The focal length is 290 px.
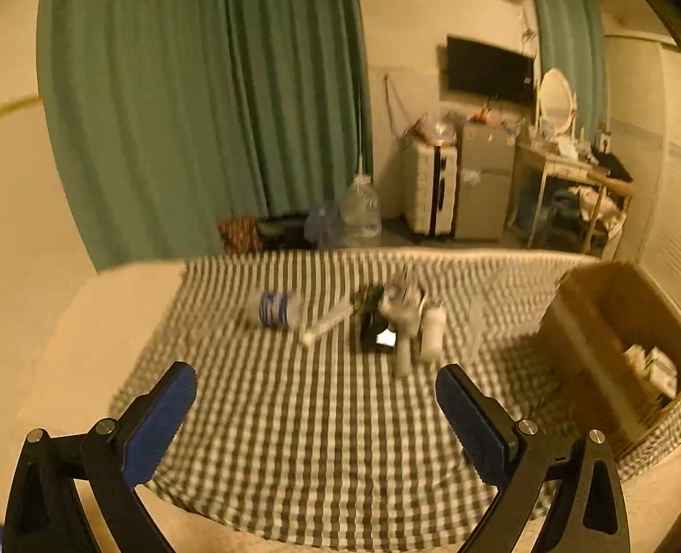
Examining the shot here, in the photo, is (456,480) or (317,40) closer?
(456,480)

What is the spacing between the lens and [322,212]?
1.788 metres

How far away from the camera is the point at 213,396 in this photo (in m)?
0.373

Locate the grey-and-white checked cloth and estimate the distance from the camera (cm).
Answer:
[280, 455], 30.8 cm

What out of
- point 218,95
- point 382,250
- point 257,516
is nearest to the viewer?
point 257,516

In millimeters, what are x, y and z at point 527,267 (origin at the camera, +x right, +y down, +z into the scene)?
(416, -22, 551)

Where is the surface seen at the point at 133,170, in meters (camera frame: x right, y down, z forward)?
(-0.717, -0.382, 0.784)

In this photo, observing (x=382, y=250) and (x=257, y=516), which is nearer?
(x=257, y=516)

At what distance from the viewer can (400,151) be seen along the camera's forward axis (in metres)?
1.902

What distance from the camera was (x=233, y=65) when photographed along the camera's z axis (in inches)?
60.43

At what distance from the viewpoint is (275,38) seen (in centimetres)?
147.5

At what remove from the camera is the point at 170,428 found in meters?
0.075

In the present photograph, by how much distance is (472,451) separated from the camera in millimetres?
75

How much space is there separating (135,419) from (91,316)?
2.163 feet

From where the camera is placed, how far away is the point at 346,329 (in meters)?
0.474

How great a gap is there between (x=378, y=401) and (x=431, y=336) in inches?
4.93

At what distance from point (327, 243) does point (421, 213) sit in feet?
2.030

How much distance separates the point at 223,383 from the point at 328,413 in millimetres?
165
